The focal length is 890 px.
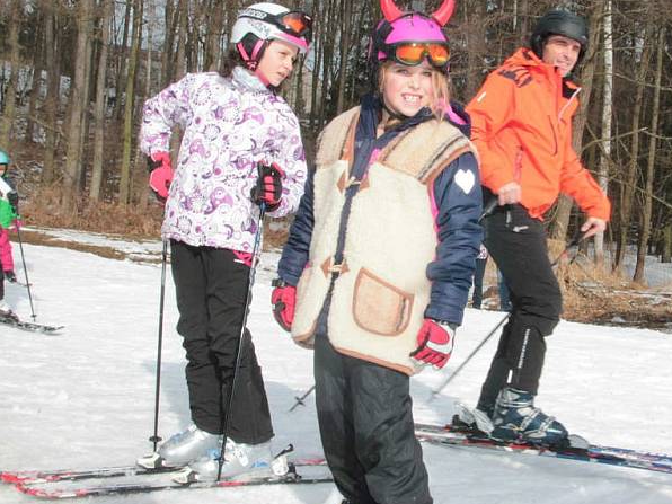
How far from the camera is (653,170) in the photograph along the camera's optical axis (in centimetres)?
2525

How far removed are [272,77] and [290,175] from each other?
40cm

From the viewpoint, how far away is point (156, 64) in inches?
2189

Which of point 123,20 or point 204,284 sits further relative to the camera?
point 123,20

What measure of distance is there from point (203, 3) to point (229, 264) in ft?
76.8

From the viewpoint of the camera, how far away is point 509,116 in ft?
13.7

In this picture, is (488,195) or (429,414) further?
(429,414)

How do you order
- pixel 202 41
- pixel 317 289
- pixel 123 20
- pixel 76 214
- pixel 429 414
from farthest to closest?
pixel 123 20, pixel 202 41, pixel 76 214, pixel 429 414, pixel 317 289

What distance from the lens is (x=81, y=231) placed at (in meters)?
18.4

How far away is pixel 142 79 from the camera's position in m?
44.7

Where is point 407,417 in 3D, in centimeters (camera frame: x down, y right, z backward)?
(50, 22, -268)

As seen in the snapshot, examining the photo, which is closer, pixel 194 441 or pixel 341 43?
pixel 194 441

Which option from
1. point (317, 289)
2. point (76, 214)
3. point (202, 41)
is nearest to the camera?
point (317, 289)

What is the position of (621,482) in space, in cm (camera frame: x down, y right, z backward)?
(102, 127, -389)

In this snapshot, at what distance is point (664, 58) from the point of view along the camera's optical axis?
27.5m

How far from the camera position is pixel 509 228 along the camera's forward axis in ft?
13.7

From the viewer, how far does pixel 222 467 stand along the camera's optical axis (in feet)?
11.6

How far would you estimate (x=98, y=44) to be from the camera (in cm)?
4133

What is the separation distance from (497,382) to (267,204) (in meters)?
1.56

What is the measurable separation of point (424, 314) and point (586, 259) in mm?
14642

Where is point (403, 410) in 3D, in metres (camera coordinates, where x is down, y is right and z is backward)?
(0.48, 0.20, -2.65)

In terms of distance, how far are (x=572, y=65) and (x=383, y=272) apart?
7.15ft

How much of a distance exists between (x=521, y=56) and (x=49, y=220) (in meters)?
16.3
